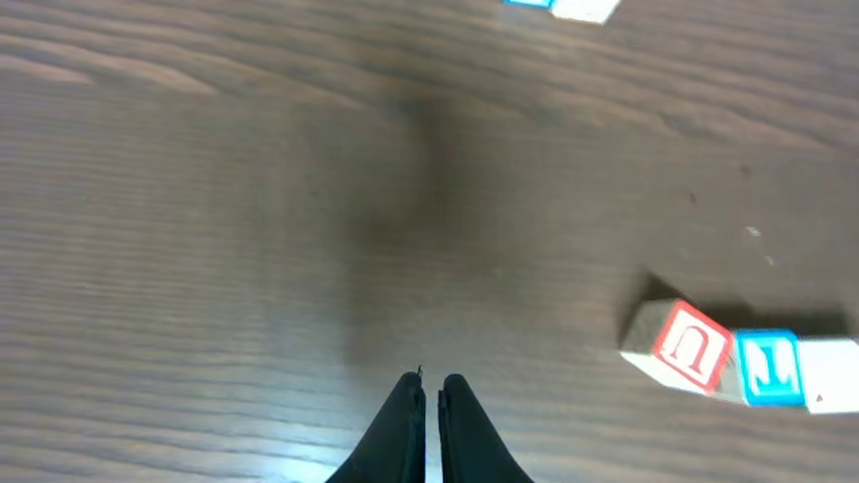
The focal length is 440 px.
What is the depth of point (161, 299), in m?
0.20
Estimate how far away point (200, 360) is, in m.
0.20
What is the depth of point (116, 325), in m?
0.20
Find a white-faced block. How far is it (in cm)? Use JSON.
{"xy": [678, 346], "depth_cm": 18.9}
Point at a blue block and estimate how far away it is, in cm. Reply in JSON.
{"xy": [768, 348], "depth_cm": 19.3}
